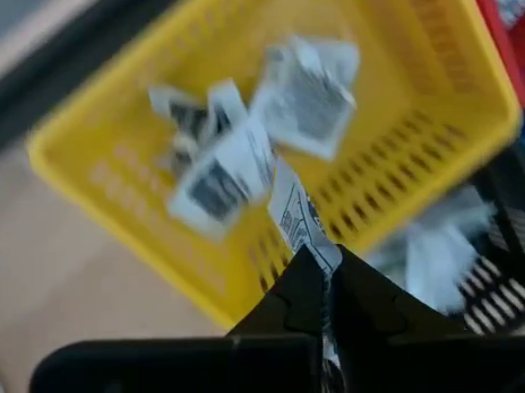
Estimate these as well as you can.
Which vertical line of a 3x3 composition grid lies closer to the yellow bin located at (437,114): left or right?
right
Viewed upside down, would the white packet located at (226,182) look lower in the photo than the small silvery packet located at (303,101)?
no
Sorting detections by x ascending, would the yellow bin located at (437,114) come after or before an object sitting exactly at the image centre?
after
